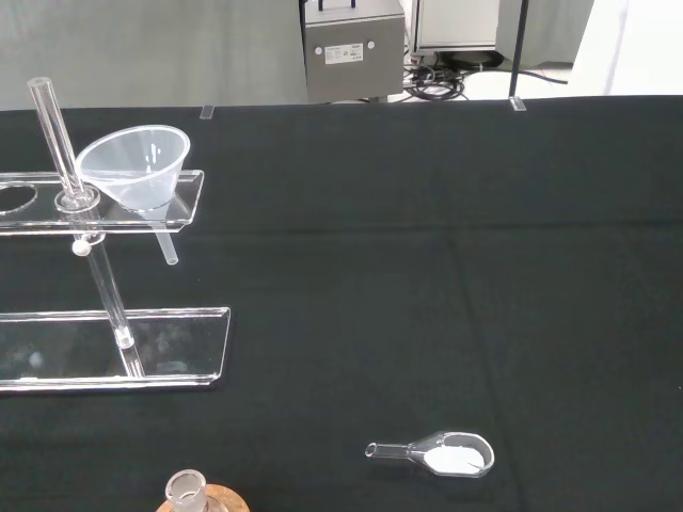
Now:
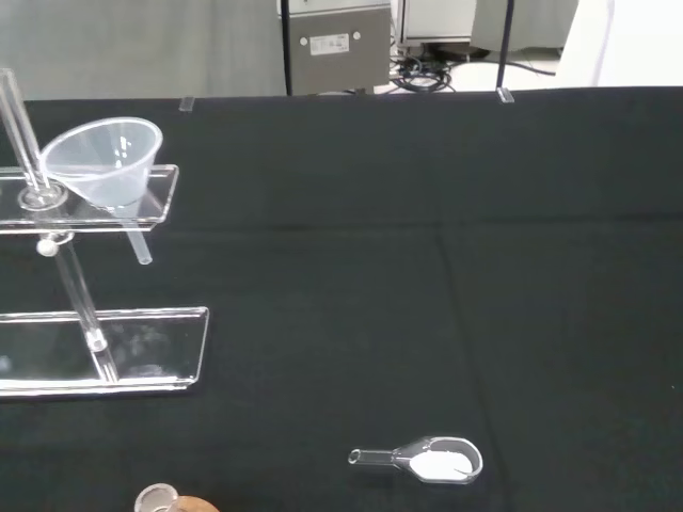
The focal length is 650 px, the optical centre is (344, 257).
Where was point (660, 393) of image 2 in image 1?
[667, 391]
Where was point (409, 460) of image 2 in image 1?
[423, 454]
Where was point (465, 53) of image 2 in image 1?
[478, 62]
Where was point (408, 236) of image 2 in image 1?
[422, 240]
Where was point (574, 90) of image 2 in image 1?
[585, 98]
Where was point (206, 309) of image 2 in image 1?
[228, 309]
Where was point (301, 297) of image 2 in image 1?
[318, 297]
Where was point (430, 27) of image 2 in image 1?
[445, 35]
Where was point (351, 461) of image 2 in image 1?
[368, 454]
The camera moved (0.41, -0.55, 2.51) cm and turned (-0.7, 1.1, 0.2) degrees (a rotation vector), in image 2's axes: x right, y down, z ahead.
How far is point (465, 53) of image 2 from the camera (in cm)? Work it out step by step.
Match in image 1: (478, 62)
Lens distortion: small
Without the rotation = (478, 62) rotated by (0.7, -1.1, -0.2) degrees = (465, 54)
Parallax in y = 54 − 53 = 1 px, too small to triangulate
Depth by eye ≈ 257.5 cm
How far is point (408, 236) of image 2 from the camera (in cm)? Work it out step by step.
Match in image 1: (422, 240)
Lens distortion: small
Without the rotation = (422, 240) rotated by (0.7, -1.1, -0.2) degrees = (409, 232)
Parallax in y = 232 − 236 = -4 px, too small to triangulate
Depth by eye ≈ 77.0 cm
